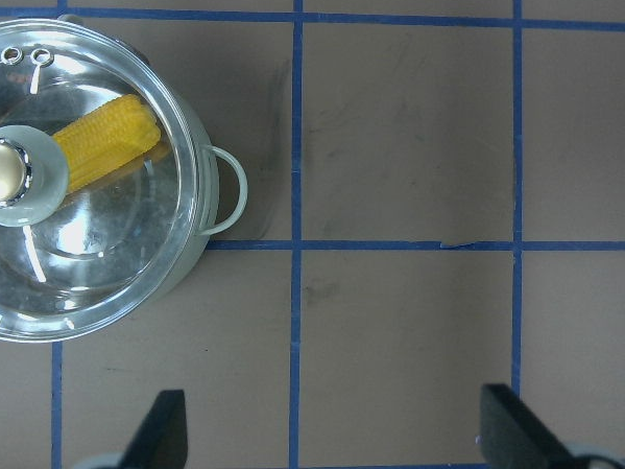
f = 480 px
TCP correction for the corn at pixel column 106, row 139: Left: 16.9 cm, then up: 10.1 cm.
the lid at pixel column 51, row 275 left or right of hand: Left.
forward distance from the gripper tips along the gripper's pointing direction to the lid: 27.3 cm.
